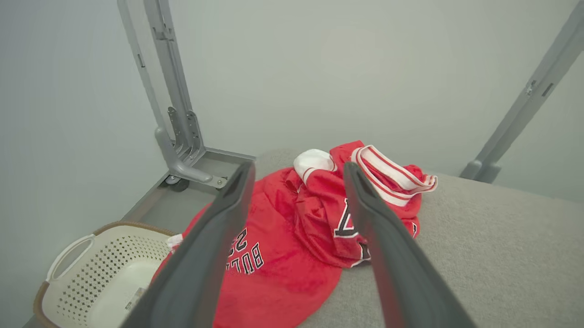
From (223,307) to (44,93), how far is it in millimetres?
524

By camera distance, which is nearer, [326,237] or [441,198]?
[326,237]

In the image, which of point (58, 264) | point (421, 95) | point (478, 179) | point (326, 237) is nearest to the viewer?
point (326, 237)

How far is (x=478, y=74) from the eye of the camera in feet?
1.768

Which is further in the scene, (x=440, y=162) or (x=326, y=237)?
(x=440, y=162)

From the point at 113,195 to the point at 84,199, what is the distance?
8.5cm

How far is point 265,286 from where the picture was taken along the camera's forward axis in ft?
0.727

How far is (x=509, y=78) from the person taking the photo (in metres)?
0.524

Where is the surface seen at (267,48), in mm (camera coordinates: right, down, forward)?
(-71, -317, 645)

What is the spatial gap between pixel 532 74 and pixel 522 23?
13.1 cm

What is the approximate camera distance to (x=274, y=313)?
0.680 feet

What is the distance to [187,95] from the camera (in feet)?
2.704

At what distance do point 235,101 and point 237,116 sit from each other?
0.186 ft

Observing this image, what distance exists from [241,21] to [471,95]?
655 mm

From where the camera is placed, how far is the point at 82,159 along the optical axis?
497 mm

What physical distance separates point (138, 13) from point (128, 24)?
0.061 m

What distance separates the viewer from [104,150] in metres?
0.549

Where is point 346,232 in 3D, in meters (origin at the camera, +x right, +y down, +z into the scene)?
(0.060, 0.083, 0.245)

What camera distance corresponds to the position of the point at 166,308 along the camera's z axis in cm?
5.2

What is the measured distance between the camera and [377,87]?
62.8cm

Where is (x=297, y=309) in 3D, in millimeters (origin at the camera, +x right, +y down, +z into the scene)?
(5, 149, 214)

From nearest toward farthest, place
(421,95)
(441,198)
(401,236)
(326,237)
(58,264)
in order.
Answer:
1. (401,236)
2. (326,237)
3. (441,198)
4. (58,264)
5. (421,95)

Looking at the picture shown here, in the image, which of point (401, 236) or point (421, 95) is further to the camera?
point (421, 95)
